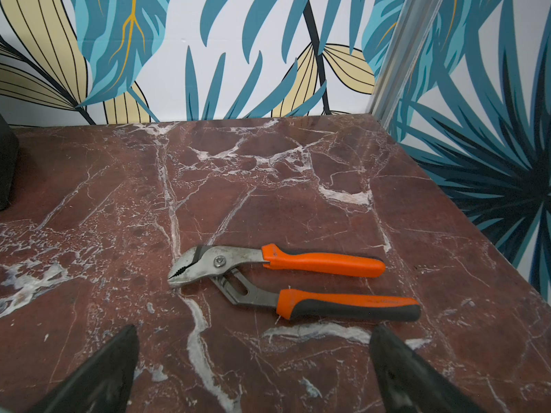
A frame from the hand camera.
| sensor-to-spot at x=112, y=311 distance | 0.180 metres. |
| more distant of the spot at x=348, y=221 / the spot at x=275, y=14 | The spot at x=275, y=14. |
| the spot at x=359, y=323 distance from lens | 0.200 metres. |
| the spot at x=477, y=182 camera range | 0.328 metres. |
